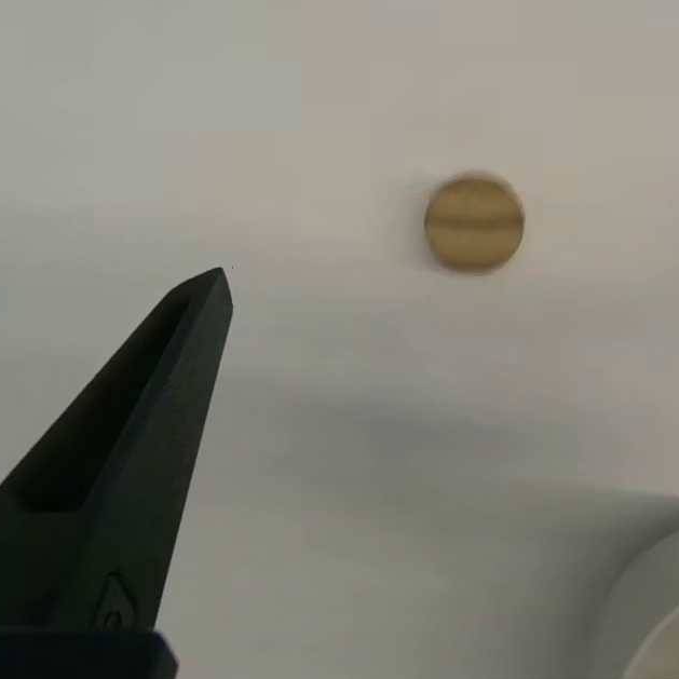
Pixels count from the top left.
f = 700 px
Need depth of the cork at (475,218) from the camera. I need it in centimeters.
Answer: 22.2 cm.
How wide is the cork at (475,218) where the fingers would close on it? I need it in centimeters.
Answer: 3.1 cm.
